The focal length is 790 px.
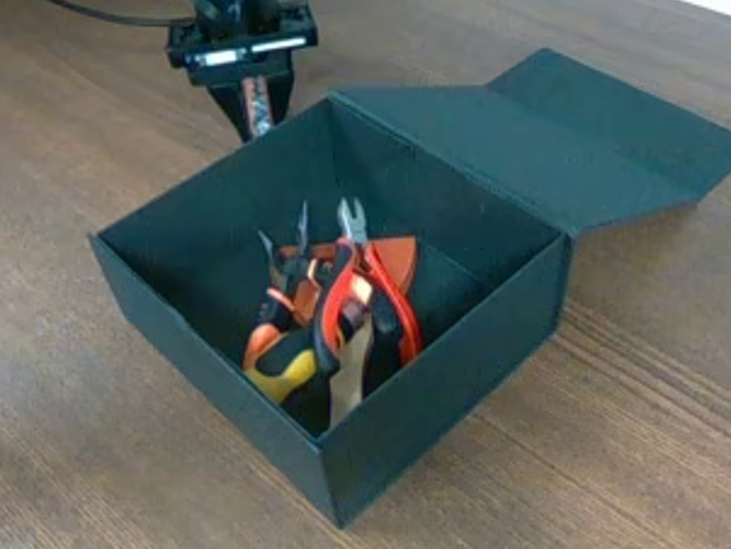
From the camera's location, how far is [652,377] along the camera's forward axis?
0.45 meters

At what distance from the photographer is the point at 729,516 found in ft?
1.29

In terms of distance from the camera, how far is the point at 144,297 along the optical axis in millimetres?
438

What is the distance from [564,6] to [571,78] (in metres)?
0.12

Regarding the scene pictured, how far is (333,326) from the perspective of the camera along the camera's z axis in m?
0.44

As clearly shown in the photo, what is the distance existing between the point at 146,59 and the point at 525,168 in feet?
1.32

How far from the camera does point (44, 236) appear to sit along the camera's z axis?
1.870 ft

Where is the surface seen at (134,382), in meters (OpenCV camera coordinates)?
(-0.138, 0.065, 0.476)

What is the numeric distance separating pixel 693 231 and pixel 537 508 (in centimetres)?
23.6

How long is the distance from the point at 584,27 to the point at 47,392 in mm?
541

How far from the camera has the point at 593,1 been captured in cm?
74.0

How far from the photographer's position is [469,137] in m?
0.51

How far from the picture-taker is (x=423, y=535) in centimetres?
39.8

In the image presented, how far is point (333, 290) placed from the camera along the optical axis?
44.6 centimetres

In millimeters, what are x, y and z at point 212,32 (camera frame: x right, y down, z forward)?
(-102, -162, 530)

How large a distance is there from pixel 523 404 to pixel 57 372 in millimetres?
282

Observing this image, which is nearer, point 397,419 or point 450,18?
point 397,419

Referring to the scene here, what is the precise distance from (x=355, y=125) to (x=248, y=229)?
0.10 metres

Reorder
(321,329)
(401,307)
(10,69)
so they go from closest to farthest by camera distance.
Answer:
(321,329)
(401,307)
(10,69)

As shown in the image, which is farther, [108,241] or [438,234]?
[438,234]

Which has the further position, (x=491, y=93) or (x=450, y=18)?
(x=450, y=18)

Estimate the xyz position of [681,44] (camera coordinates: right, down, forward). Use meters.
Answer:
(0.276, -0.200, 0.679)

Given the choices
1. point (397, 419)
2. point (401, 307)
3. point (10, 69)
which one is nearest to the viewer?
point (397, 419)
